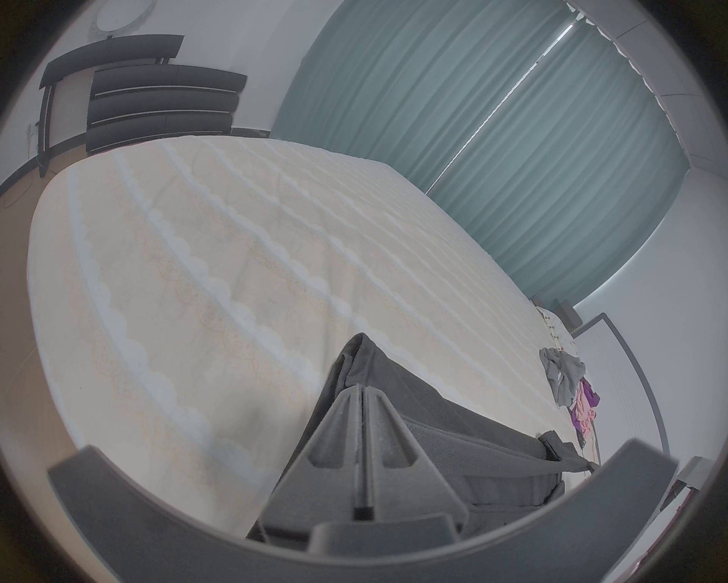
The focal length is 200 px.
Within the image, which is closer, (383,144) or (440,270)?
(440,270)

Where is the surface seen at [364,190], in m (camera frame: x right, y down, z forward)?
(0.003, -0.266, 0.489)

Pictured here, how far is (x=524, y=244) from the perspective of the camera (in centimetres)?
128.0

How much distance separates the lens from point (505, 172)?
1.094m

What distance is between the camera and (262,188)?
254 mm

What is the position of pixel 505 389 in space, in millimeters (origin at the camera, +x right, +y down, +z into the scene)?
(248, 172, 276)

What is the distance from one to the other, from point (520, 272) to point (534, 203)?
1.888 feet

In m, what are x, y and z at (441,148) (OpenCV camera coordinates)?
(0.577, -1.048, 1.193)

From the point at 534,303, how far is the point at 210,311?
2.169m

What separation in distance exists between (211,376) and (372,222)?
35.0 cm

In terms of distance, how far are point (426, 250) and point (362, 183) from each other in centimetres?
28.1

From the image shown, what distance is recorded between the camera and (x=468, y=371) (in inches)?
9.91

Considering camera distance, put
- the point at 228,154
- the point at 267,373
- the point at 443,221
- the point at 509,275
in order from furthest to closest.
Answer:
the point at 509,275
the point at 443,221
the point at 228,154
the point at 267,373

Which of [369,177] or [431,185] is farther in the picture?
[431,185]

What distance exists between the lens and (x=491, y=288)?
0.621 metres

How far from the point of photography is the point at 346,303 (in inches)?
8.13

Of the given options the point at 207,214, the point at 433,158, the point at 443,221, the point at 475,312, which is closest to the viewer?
the point at 207,214

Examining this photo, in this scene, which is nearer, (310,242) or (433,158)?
(310,242)

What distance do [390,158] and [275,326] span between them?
1.645 meters

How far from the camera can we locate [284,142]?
0.447 meters

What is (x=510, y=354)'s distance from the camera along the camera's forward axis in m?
0.381

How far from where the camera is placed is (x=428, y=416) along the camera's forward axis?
166 millimetres

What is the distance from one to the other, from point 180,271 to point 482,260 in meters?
1.027
